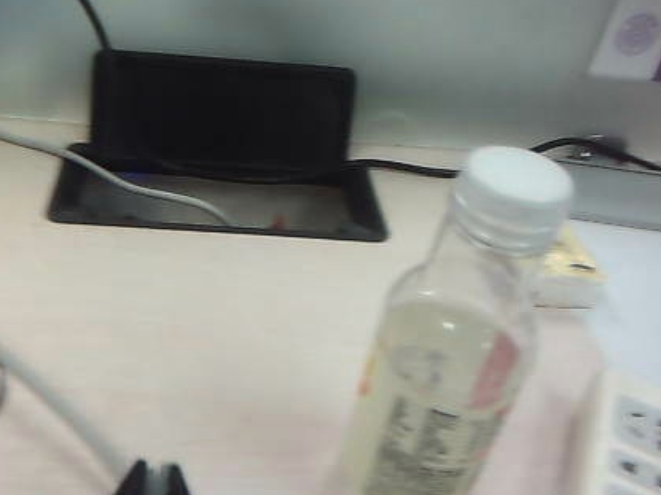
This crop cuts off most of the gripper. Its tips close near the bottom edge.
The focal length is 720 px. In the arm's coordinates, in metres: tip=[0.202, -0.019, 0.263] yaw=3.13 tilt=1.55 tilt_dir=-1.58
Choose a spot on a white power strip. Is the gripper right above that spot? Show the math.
White power strip: at (647, 481)
Spot straight below the gripper: below the image
Offset right in the image ~ 0.228 m
Offset up in the image ~ 0.174 m
Image right, in the arm's axes = (cos(yaw), sin(yaw)) = (cos(3.13), sin(3.13)) = (-1.000, 0.012)
Image up, in the arm's axes = (-sin(yaw), cos(yaw)) = (-0.012, -1.000)
Move = offset right * image right + offset up * image up = 0.228 * (-1.000, 0.012) + 0.174 * (-0.012, -1.000) = (-0.230, -0.171) m
Goal = tip + move = (0.202, -0.019) + (-0.230, -0.171) = (-0.028, -0.190) m
Length of the move = sqrt((-0.230)**2 + (-0.171)**2) = 0.287 m
Lined up (within 0.02 m)? 0.287 >= 0.02, so no
